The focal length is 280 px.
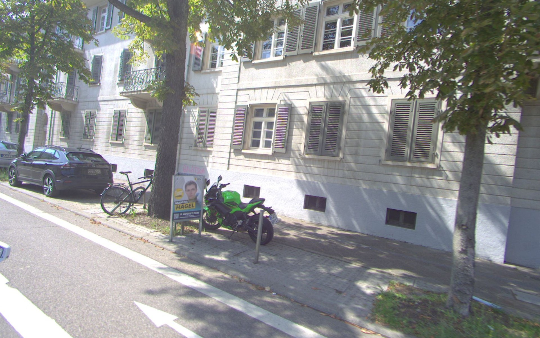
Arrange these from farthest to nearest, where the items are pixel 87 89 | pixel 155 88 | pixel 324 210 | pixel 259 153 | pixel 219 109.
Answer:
pixel 87 89
pixel 219 109
pixel 259 153
pixel 324 210
pixel 155 88

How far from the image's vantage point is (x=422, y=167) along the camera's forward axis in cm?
746

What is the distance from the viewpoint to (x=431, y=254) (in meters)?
6.64

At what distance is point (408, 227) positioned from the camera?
7686 mm

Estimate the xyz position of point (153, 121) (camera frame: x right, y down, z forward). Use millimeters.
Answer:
(-5931, -2642, 13969)

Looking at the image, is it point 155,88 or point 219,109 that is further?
point 219,109

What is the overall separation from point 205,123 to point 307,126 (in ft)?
16.5

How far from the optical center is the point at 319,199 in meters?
9.11

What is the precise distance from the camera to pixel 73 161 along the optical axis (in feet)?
27.7

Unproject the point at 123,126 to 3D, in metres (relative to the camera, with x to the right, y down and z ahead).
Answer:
(-8.27, -2.70, 15.50)

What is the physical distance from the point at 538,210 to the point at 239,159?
8.70 meters

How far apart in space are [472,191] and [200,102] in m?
11.1

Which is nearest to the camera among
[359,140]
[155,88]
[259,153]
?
[155,88]

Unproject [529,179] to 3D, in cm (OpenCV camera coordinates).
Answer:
(606, 7, 651)

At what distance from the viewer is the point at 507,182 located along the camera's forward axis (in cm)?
653

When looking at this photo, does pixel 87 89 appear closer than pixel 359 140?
No

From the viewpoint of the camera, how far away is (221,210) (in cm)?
594

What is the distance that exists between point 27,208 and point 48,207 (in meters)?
0.48

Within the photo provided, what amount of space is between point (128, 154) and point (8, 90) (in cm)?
1959

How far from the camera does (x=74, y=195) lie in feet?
30.3

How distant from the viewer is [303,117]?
9.40 metres

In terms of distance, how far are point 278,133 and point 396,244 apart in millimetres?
5066

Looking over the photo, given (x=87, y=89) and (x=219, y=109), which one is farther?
(x=87, y=89)
